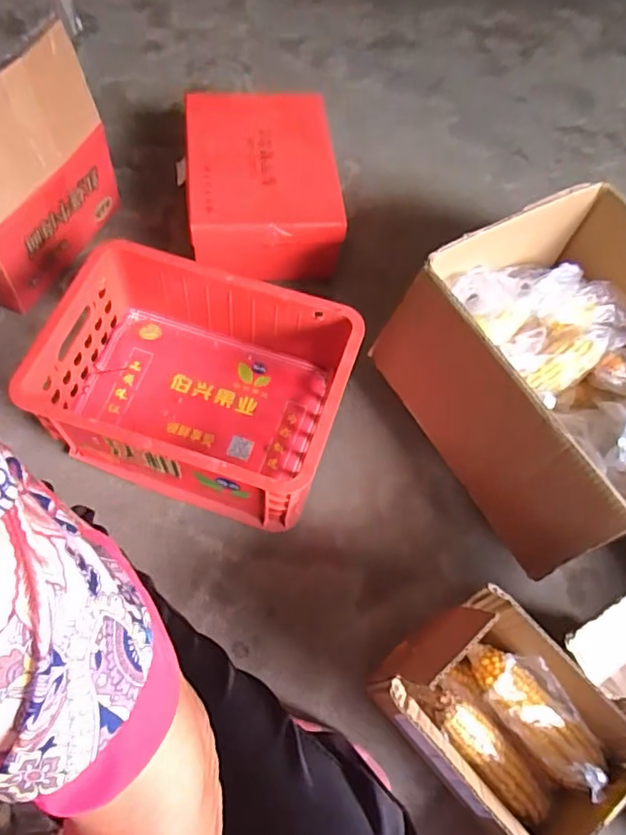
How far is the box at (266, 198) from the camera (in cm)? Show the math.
Endpoints: (264, 93), (266, 281)
Actual size ≈ 30.6 cm
Size in the image = √((266 − 264)² + (281 − 93)²) = 188 px
Focal length ≈ 560 px
Distance = focal length × actual size ÷ size in the image = 560 × 30.6 ÷ 188 = 91.1 cm
